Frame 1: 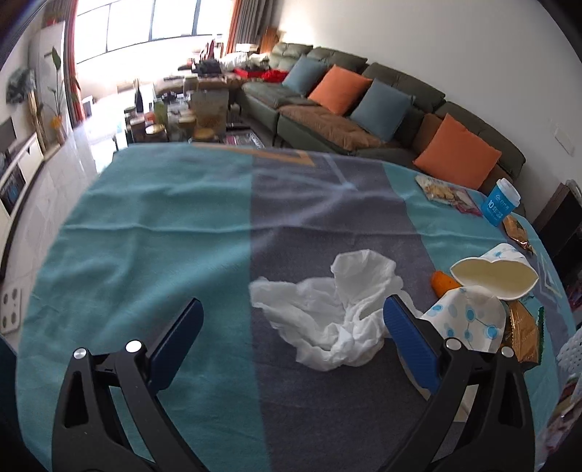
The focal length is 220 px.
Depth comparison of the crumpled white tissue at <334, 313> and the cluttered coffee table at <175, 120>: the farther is the cluttered coffee table.
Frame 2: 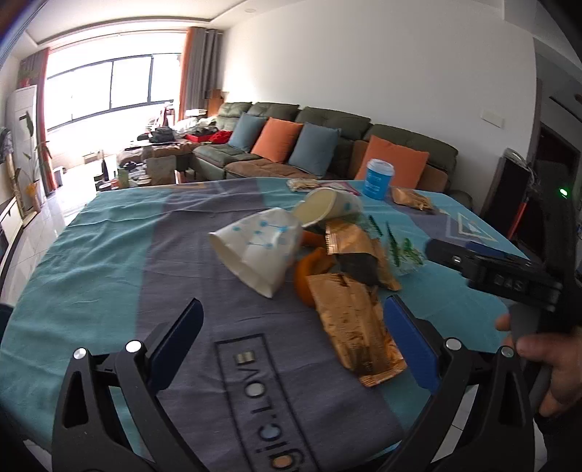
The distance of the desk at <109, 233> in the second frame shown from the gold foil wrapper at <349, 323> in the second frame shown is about 30.7 centimetres.
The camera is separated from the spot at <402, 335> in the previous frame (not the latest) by 8.3 centimetres.
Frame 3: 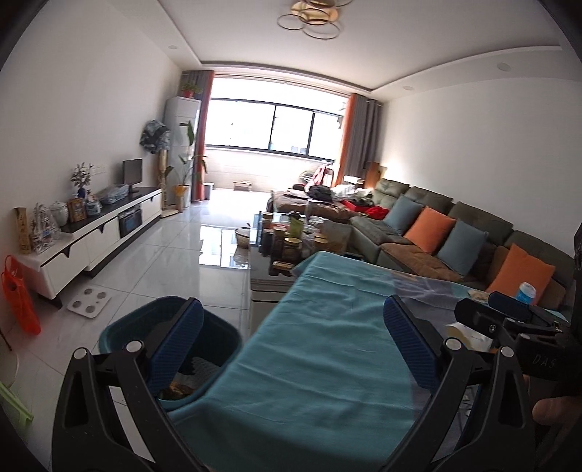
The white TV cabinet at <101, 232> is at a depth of 132.0 centimetres.
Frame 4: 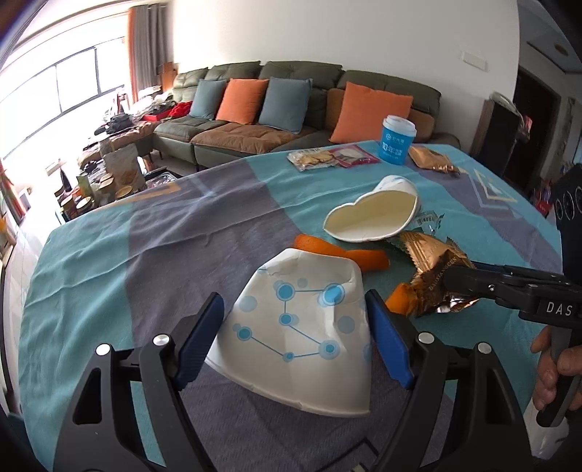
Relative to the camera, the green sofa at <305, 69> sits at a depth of 132.8 centimetres.
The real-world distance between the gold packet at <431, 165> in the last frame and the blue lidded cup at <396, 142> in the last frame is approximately 9.6 centimetres.
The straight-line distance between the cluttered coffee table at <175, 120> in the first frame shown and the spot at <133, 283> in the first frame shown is 86.1 centimetres.
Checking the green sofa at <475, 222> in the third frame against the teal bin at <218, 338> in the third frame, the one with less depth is the teal bin.
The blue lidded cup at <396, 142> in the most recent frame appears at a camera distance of 31.8 centimetres.
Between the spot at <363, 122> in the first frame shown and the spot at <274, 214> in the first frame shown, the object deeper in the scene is the spot at <363, 122> in the first frame shown.
